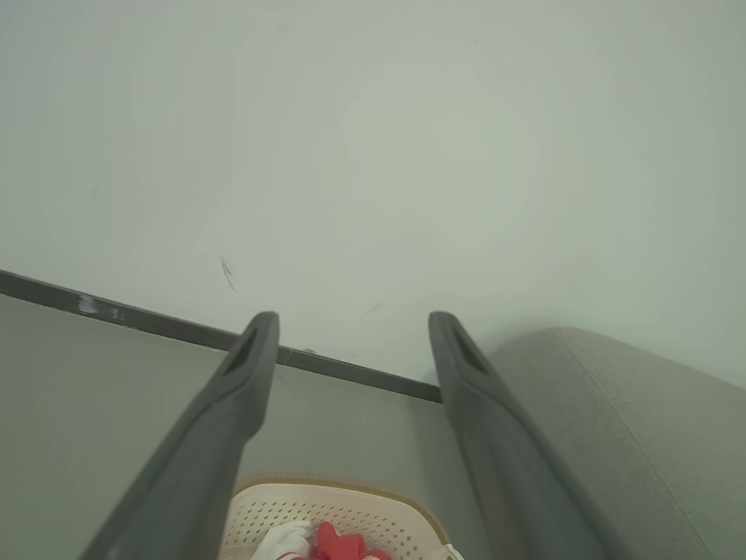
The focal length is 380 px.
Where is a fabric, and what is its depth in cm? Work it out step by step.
Pixel: (284, 537)
Edge pixels: (262, 540), (309, 540)
Apparent size = 309 - 262 = 47 px
True size ≈ 5.5 cm
Distance from the camera = focal length * true size / apparent size = 380 * 5.5 / 47 = 44.5 cm
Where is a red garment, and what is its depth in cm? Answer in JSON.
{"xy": [332, 541], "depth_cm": 44.1}
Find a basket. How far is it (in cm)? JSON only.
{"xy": [277, 500], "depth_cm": 42.6}
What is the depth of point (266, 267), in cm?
61.4
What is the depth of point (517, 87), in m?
0.48
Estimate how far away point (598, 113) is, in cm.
51.2
